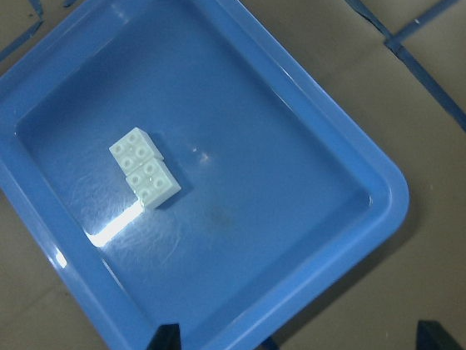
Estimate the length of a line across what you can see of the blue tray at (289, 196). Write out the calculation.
Physical size ~ 26.5 cm
Opposite edges: (56, 269), (299, 67)
Size in pixels = sqrt((299 - 56)**2 + (269 - 67)**2) = 316 px
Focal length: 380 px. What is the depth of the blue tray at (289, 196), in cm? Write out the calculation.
Distance = focal length * physical size / size in pixels = 380 * 26.5 / 316 = 31.9 cm
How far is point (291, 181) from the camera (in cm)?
33.1
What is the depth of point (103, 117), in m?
0.370
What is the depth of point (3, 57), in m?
0.399
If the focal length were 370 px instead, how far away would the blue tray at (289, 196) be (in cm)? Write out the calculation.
Distance = focal length * physical size / size in pixels = 370 * 26.5 / 316 = 31.0 cm
